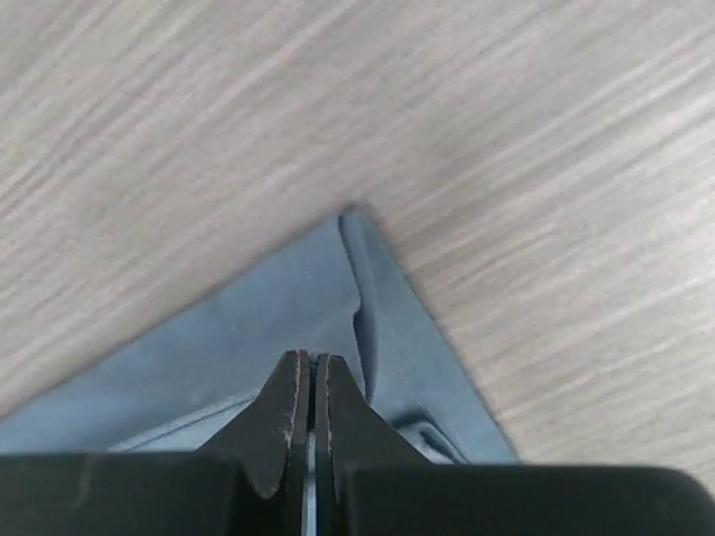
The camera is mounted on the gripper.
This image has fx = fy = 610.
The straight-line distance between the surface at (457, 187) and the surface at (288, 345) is 90 mm.
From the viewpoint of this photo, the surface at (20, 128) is 252 mm away.
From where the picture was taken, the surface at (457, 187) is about 216 mm away.
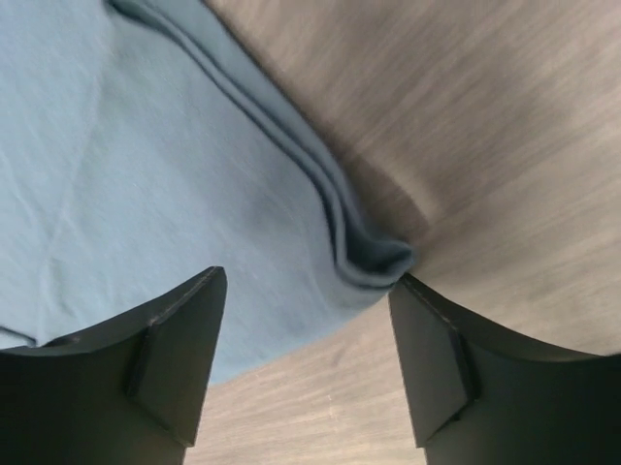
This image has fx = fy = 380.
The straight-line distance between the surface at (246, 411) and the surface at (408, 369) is 192 mm.
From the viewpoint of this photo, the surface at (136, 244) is 218 mm away.
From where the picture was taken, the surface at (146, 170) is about 181 mm away.
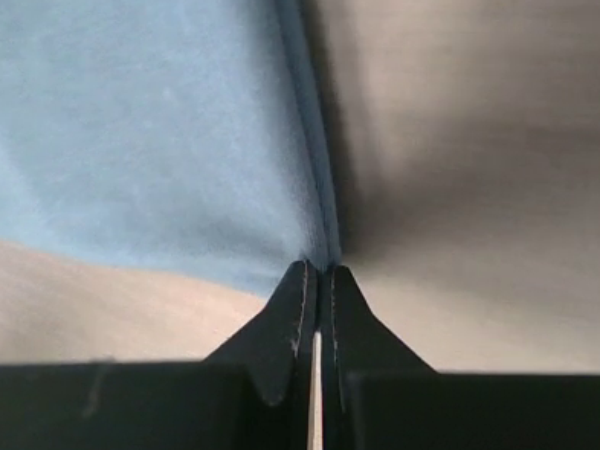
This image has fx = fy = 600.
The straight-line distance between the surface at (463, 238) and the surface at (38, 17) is 127 mm.
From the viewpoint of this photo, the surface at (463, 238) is 134 mm away.
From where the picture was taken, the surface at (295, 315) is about 105 mm away.
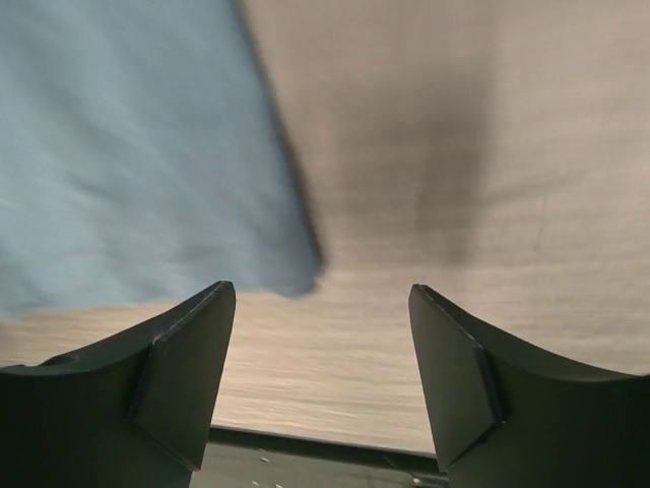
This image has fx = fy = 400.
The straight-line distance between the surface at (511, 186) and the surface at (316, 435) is 181 mm.
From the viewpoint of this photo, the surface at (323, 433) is 235 mm away.
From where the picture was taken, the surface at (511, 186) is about 142 mm away.
